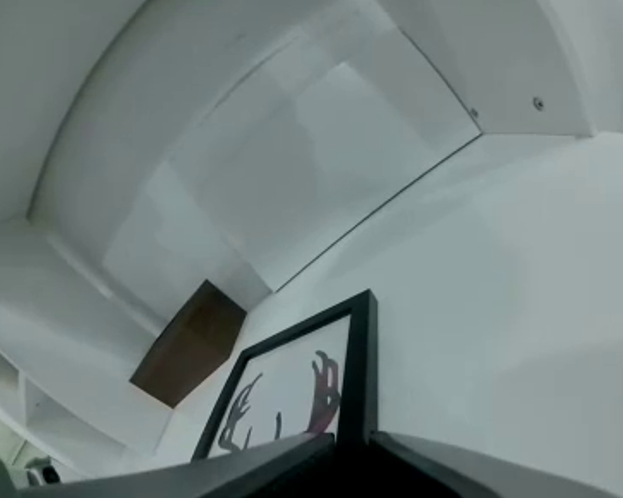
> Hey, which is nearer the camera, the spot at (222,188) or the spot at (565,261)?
the spot at (565,261)
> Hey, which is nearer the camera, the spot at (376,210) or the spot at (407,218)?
the spot at (407,218)
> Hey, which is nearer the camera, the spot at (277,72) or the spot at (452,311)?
the spot at (452,311)
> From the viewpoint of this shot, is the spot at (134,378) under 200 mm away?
no
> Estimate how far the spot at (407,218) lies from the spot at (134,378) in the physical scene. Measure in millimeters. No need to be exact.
approx. 503 mm
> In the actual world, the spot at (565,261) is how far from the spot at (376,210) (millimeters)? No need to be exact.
approx. 285 mm
